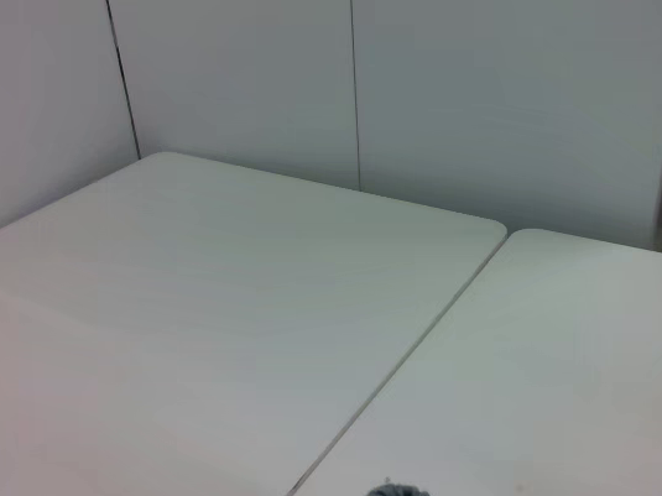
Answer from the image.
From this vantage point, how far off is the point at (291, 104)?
around 1023 millimeters
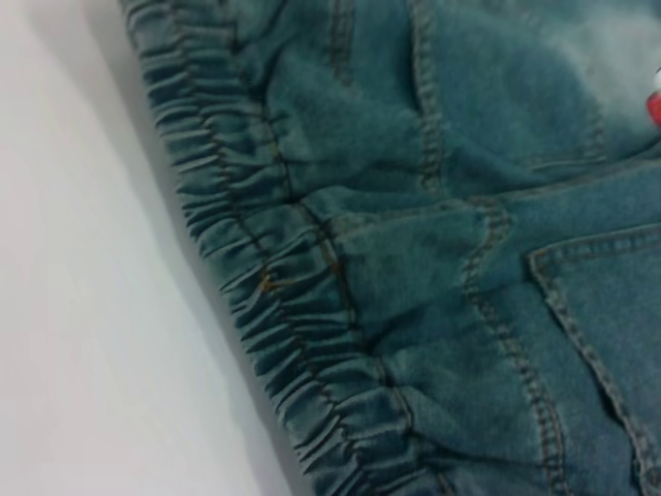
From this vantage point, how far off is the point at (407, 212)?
around 250 millimeters
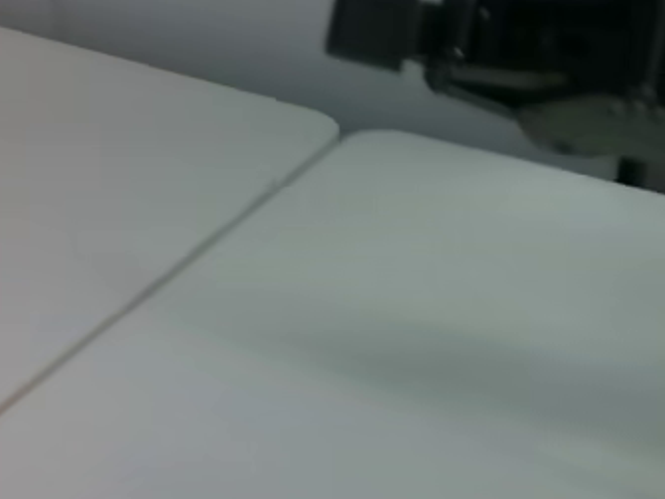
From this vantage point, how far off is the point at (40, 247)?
around 566 millimeters
